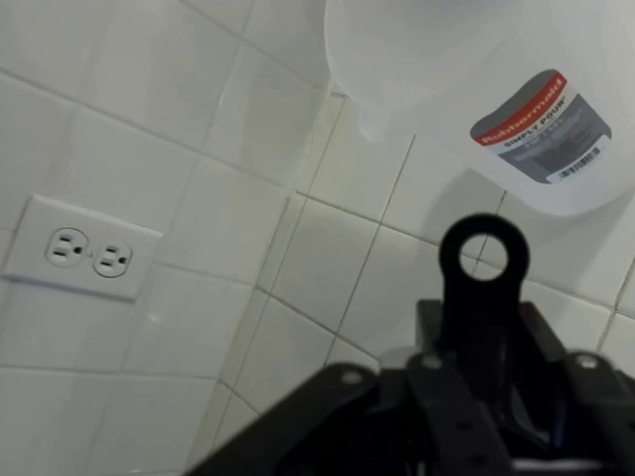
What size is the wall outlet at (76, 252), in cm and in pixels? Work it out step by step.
True size ≈ 11.2 cm
Endpoints: (14, 234), (147, 273)
Size in the image = √((147 − 14)² + (273 − 234)²) = 139 px
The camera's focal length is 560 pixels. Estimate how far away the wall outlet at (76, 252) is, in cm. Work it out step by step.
Depth = focal length × true size / size in the image = 560 × 11.2 / 139 = 45.1 cm
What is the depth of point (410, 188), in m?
0.506
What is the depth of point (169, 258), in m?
0.534
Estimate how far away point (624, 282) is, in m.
0.370
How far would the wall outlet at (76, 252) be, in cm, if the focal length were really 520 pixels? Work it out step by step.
Depth = focal length × true size / size in the image = 520 × 11.2 / 139 = 41.9 cm
